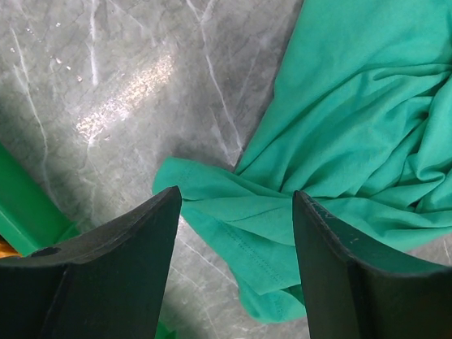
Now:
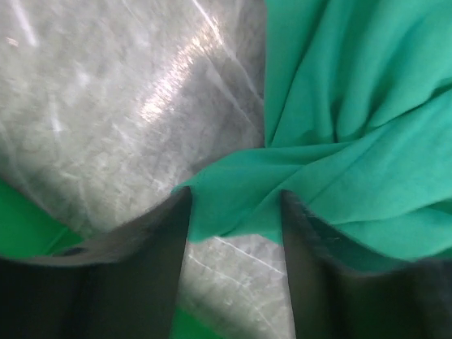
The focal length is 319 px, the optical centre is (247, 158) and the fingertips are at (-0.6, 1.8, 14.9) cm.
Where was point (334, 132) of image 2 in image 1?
[282, 185]
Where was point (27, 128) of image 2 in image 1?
[66, 140]
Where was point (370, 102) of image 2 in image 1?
[307, 180]
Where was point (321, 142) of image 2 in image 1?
[270, 187]
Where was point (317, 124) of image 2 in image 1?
[273, 176]
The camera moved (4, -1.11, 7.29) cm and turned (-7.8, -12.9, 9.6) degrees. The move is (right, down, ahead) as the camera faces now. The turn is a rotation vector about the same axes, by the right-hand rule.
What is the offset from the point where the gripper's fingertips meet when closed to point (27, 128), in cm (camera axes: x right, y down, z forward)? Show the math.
Same point in image 1: (66, 140)
Lens distortion: small
With the camera's turn undone = (66, 140) rotated by (7.8, 12.9, -9.6) degrees = (146, 122)
Disparity in x = 146 - 27 = 119 px
Pixels from centre = 146 - 247 = -101 px
Depth = (focal length × move right - pixels from centre × move ahead) / disparity = (319 × 4 - (-101) × 7.29) / 119 = (1276 - (-736.29)) / 119 = 2012.29 / 119 = 16.9 cm
Right of the camera ≈ -11.8 cm
Down from the camera ≈ -1.6 cm
Offset = (right, down, depth) - fingertips = (-11.8, -1.6, 16.9) - (-0.6, 1.8, 14.9) = (-11.2, -3.4, 2.0) cm
Would the fingertips close on that exact spot? no
